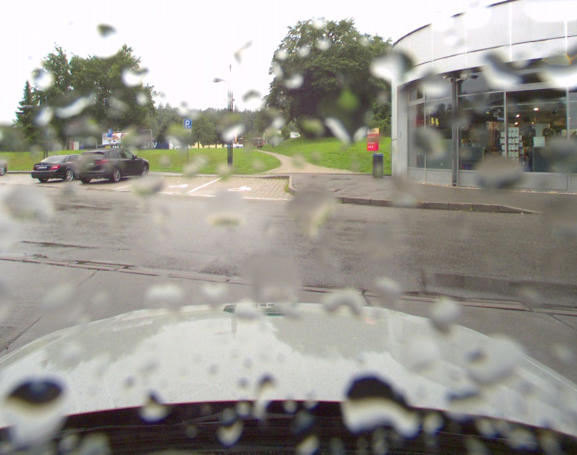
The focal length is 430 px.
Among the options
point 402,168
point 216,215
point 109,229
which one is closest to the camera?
point 109,229

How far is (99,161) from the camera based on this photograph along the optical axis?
18.8 meters

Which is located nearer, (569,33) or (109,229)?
(109,229)

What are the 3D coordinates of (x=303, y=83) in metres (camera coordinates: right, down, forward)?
(1.53, -15.20, 44.29)

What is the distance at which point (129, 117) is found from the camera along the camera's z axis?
5699cm

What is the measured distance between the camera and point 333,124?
49.2 meters

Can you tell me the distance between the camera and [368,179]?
54.2 feet

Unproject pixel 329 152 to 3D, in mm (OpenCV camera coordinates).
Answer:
(2759, -5146, 29535)

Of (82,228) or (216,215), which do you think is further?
(216,215)

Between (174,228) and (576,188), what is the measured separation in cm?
1082

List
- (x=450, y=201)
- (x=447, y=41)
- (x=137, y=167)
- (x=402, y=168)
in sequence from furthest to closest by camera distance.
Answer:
(x=137, y=167) → (x=402, y=168) → (x=447, y=41) → (x=450, y=201)

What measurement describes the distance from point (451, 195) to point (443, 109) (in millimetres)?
12183

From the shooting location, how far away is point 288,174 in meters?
18.9

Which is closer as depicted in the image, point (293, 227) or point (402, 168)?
point (293, 227)

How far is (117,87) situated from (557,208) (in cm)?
4798

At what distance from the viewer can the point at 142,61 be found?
5135 cm

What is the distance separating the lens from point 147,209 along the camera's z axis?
10.5 m

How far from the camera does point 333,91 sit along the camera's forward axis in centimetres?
4416

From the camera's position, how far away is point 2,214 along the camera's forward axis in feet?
32.6

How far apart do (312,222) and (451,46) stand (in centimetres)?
872

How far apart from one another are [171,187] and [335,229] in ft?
35.0

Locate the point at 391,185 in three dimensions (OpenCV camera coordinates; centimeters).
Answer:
(329, -138, 1412)

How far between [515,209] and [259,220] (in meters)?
5.64
